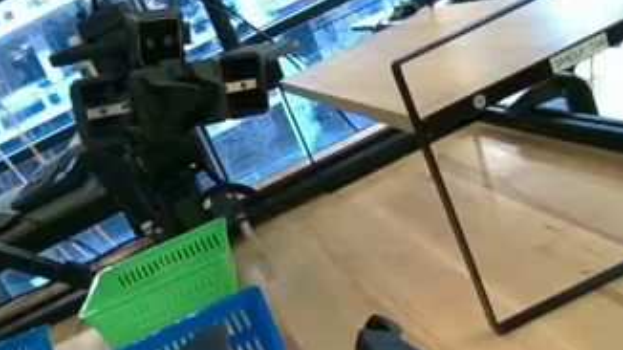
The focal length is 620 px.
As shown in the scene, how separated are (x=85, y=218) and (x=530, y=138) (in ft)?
2.734

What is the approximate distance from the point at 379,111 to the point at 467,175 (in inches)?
10.42

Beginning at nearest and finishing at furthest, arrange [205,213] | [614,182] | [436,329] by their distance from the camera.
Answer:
[436,329], [614,182], [205,213]

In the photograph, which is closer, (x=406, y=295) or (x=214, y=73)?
(x=406, y=295)

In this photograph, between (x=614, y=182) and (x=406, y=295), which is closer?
(x=406, y=295)

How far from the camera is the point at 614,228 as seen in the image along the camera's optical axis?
0.458 meters

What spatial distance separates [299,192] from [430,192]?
186 millimetres

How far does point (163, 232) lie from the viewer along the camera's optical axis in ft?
2.439

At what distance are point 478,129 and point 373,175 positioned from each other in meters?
0.134

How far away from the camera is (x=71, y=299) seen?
75.1 cm

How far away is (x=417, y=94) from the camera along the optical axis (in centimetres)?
36.1

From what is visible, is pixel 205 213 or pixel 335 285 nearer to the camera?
pixel 335 285

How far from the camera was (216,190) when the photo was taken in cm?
76.9

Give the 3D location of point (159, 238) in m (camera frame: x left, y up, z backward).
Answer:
(0.190, -0.078, -0.751)

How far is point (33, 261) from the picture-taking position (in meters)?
0.713

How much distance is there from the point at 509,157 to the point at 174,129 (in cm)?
33.6

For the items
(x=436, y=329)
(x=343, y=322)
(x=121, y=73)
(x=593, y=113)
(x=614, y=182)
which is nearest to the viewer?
(x=436, y=329)

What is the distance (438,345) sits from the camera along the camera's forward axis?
403mm

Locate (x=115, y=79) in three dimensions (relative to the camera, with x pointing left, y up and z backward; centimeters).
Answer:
(17.8, 8.6, -55.3)

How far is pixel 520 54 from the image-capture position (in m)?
0.389

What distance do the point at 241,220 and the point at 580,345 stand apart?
47.2 cm

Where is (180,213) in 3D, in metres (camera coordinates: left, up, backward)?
(0.157, -0.046, -0.728)

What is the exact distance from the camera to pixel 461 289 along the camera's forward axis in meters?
0.458
